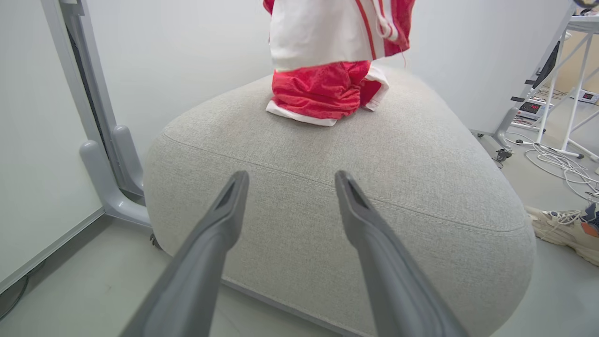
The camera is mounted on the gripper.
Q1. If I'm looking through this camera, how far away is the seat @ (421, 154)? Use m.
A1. 0.295m

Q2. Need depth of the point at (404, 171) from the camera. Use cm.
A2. 27.0cm

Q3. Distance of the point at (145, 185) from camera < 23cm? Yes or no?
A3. no

